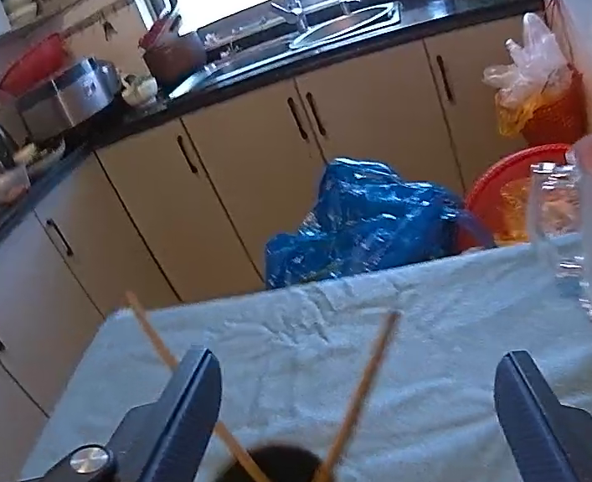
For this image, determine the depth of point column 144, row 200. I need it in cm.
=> Maybe 168.5 cm.
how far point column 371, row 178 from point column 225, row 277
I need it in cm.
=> Straight line: 100.5 cm.
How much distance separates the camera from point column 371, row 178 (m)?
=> 0.916 m.
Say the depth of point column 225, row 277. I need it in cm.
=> I'd estimate 181.3 cm.
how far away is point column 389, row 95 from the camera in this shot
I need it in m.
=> That's 1.340 m.
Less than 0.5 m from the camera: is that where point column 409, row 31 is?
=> No.
